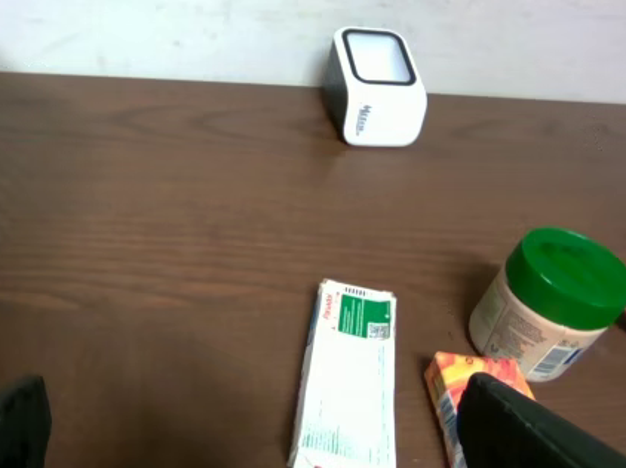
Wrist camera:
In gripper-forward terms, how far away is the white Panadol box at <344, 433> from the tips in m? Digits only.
0.111
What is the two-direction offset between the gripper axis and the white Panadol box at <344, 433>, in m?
0.049 to the right, 0.138 down
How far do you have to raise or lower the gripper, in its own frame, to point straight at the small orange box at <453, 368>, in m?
0.129 down
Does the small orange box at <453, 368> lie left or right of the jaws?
right
